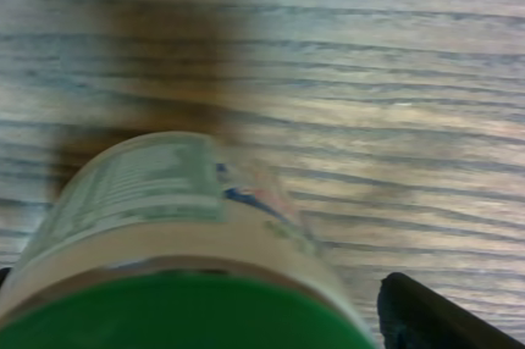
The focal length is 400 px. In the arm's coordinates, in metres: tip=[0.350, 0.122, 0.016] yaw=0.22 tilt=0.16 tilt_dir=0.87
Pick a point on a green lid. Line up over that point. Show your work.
Green lid: at (176, 320)
Spot straight below the gripper: (202, 239)
Offset right in the image: about -0.009 m
Offset up in the image: about 0.026 m (measured parallel to the ground, though from here the point appears below the landing spot)
Image right, in the arm's axes = (cos(yaw), sin(yaw)) = (cos(0.22), sin(0.22)) = (0.976, 0.218)
Image up, in the arm's axes = (-sin(yaw), cos(yaw)) = (-0.218, 0.976)
Move = offset right * image right + offset up * image up = -0.009 * (0.976, 0.218) + 0.026 * (-0.218, 0.976) = (-0.014, 0.023) m
Goal = tip + move = (0.350, 0.122) + (-0.014, 0.023) = (0.336, 0.145) m
Distance to move = sqrt((-0.014)^2 + 0.023^2) = 0.027 m
Lined up before the move (within 0.02 m)? 0.027 >= 0.02, so no
